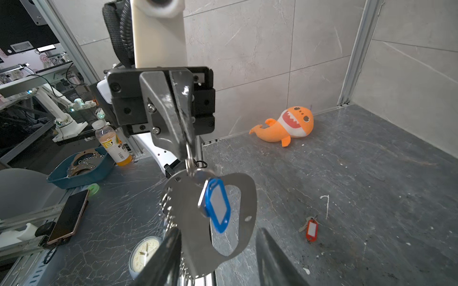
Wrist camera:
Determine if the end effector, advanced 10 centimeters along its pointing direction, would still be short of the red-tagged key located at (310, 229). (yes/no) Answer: yes
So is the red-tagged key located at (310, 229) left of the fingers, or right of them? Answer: right
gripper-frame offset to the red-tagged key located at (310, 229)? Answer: right 22.5 centimeters; down 25.8 centimeters; forward 19.3 centimeters
